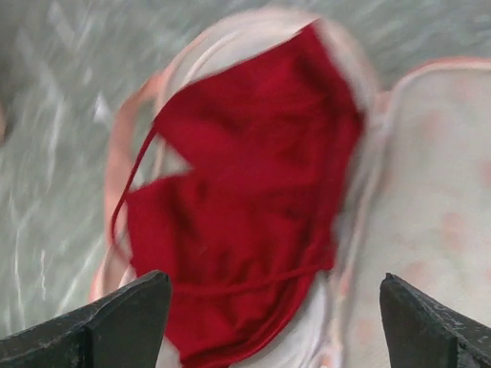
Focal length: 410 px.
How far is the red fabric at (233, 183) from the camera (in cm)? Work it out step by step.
Physical size ≈ 18.6 cm
Endpoints: (186, 87), (296, 310)
Size in pixels = √((296 - 186)² + (310 - 87)²) = 249 px
Distance from the camera = focal length × physical size / size in pixels = 410 × 18.6 / 249 = 30.6 cm
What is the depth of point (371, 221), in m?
0.324
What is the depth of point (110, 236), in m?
0.316
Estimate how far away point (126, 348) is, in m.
0.110
